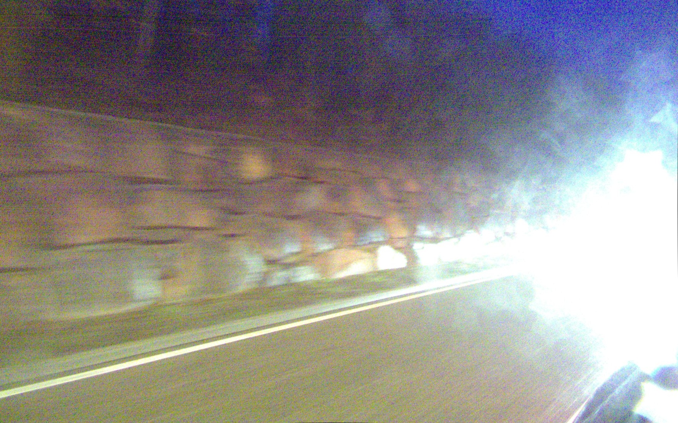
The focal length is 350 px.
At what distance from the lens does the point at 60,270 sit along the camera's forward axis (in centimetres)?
412

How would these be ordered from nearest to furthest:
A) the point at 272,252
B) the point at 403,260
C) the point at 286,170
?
the point at 272,252 → the point at 286,170 → the point at 403,260

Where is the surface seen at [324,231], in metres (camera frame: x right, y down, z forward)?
(-0.19, 0.43, 6.71)

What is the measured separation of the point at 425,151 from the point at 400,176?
26.4ft

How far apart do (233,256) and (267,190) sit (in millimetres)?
1243

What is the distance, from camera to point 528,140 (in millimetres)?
21785

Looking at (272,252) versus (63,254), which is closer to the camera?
(63,254)

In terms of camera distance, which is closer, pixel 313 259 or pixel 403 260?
pixel 313 259

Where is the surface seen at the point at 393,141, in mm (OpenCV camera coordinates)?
(2433, -2594, 14401)

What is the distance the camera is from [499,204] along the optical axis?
11224 millimetres

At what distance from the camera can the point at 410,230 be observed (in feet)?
27.3

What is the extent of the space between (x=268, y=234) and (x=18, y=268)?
10.2ft

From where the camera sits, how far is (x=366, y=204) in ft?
24.5

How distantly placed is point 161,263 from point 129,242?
0.49 meters

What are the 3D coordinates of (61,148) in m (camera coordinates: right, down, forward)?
(-3.33, -0.70, 4.28)

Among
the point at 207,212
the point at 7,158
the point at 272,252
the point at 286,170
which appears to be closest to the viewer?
the point at 7,158

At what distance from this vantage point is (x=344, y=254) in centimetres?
693

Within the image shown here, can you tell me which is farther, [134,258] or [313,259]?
[313,259]

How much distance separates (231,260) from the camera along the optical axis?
5374mm

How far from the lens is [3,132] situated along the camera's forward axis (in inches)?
155

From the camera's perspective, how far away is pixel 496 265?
9.00m

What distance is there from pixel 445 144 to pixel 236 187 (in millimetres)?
12707

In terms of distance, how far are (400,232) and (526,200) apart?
23.5ft
